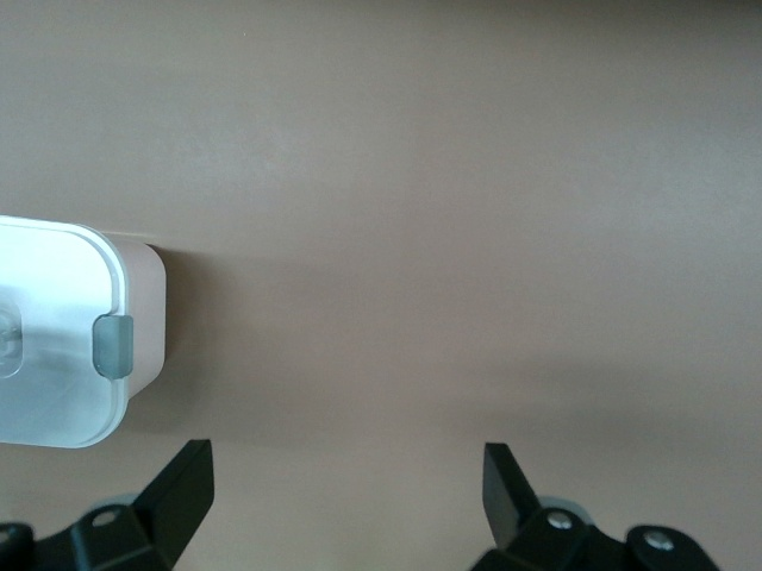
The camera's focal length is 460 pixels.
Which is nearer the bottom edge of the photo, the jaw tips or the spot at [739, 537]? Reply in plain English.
The spot at [739, 537] is nearer the bottom of the photo than the jaw tips.
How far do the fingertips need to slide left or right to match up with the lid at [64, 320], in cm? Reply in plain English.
The left-right offset of the lid at [64, 320] with respect to the end effector is 30.8cm to the left.
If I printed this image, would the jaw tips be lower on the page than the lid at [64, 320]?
Yes.
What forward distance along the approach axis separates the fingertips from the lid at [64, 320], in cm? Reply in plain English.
Projected onto the approach axis, the distance from the fingertips to the lid at [64, 320] comes to 30.0cm.
